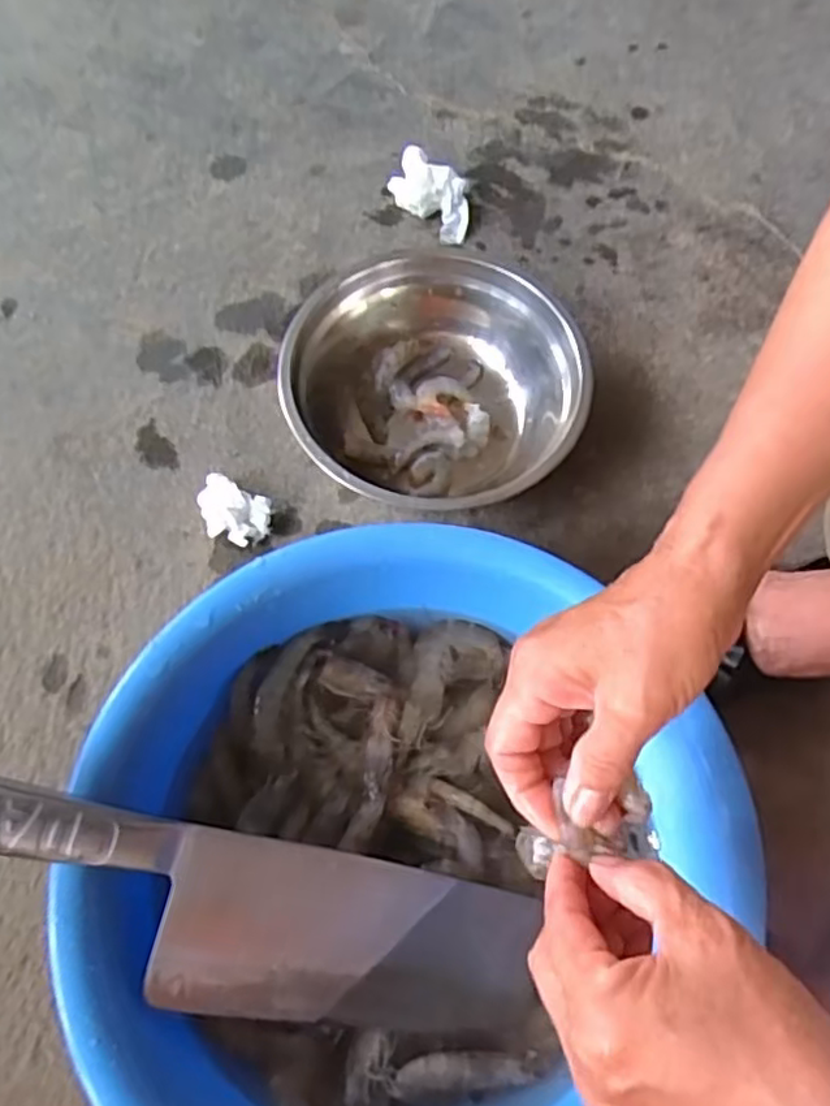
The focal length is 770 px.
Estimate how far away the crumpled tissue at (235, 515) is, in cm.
55.1
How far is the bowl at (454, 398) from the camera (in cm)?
56.3
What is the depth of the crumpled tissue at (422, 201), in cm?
65.9
